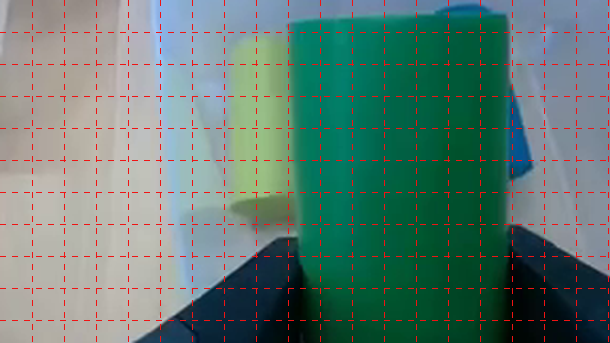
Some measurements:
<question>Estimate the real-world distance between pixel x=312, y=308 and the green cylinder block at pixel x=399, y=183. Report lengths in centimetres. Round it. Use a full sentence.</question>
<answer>The distance from pixel x=312, y=308 to the green cylinder block at pixel x=399, y=183 is 2 centimetres.</answer>
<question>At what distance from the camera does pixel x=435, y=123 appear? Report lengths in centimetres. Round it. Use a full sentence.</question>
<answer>Relative to the camera, pixel x=435, y=123 sits at a depth of 8 centimetres.</answer>
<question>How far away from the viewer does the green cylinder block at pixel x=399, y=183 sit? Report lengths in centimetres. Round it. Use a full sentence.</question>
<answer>Along the camera's viewing axis, the green cylinder block at pixel x=399, y=183 is 8 centimetres out.</answer>
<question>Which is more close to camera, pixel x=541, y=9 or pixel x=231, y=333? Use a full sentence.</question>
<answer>In this photo, of pixel x=541, y=9 and pixel x=231, y=333, the one closer to the camera is pixel x=231, y=333.</answer>
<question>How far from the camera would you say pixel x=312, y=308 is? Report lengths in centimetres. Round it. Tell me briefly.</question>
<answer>In camera coordinates, pixel x=312, y=308 has a depth of 9 centimetres.</answer>
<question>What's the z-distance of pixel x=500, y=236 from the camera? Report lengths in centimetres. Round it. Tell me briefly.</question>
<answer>The distance between the lens and pixel x=500, y=236 is 9 centimetres.</answer>
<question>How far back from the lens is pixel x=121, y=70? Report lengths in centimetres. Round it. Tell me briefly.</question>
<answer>Along the camera's viewing axis, pixel x=121, y=70 is 27 centimetres out.</answer>
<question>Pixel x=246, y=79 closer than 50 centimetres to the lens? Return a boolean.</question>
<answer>true</answer>
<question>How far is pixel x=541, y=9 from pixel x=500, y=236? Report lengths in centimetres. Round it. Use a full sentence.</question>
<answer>The segment joining pixel x=541, y=9 and pixel x=500, y=236 has a length of 19 centimetres.</answer>
